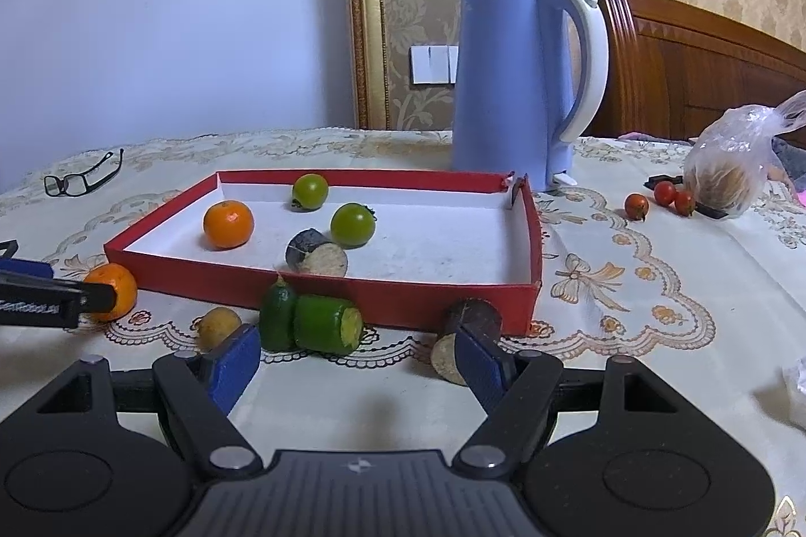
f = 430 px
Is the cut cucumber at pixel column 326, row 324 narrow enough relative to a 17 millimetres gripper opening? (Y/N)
N
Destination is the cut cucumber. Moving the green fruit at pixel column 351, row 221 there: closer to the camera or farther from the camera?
closer
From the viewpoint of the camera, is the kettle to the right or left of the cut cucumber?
right
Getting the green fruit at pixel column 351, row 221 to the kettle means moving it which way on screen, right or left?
right
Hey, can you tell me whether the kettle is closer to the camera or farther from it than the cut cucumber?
farther
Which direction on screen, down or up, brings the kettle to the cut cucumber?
down
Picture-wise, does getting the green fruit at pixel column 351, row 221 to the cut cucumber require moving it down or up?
down
